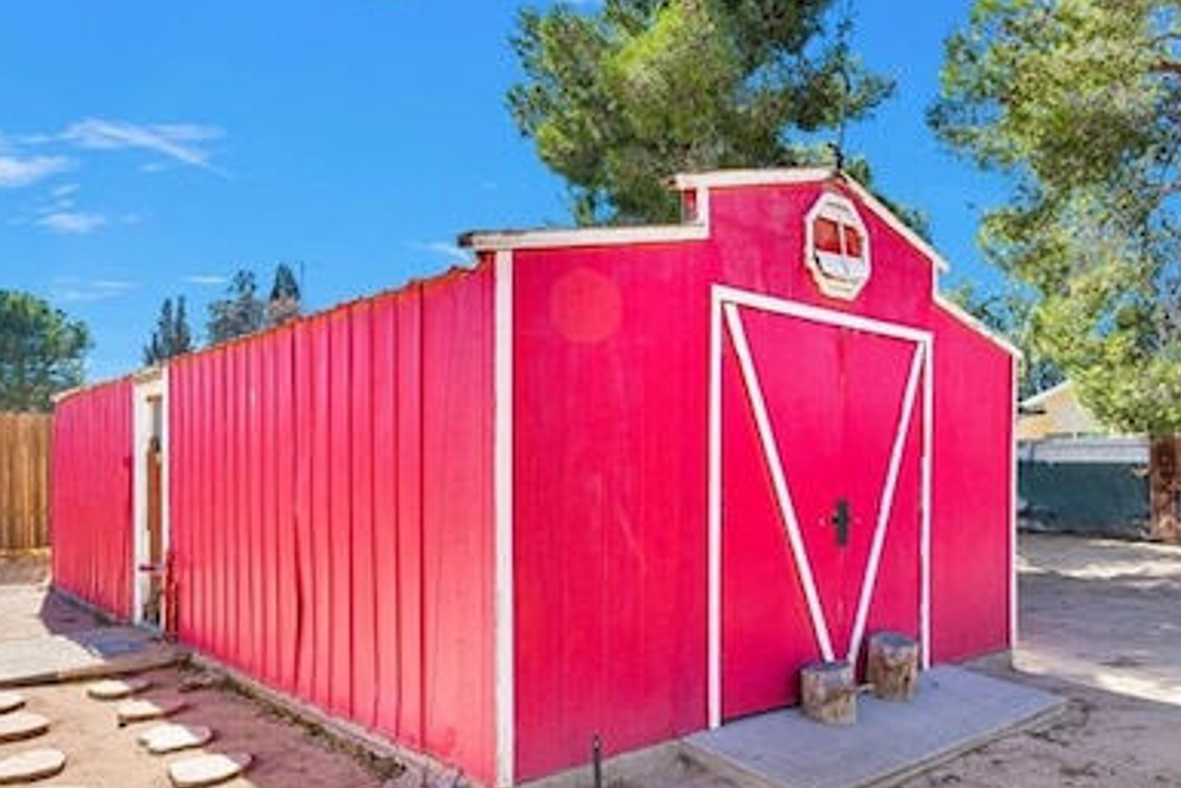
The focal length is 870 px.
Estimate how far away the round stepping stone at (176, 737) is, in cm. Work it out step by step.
Endpoints: (141, 745), (212, 729)
Actual size ≈ 37.6 cm
Apparent size = √((212 - 141)² + (745 - 729)²) = 73 px
Depth = focal length × actual size / apparent size = 870 × 37.6 / 73 = 448.1 cm
